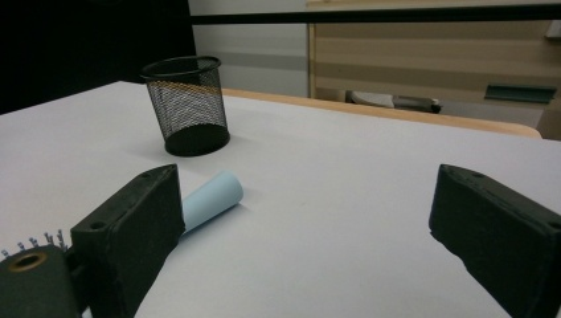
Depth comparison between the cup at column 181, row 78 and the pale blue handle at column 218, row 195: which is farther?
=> the cup
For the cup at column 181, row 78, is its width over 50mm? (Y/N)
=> Y
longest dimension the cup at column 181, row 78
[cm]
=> 12.6cm
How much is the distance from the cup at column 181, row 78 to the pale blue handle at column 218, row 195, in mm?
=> 135mm
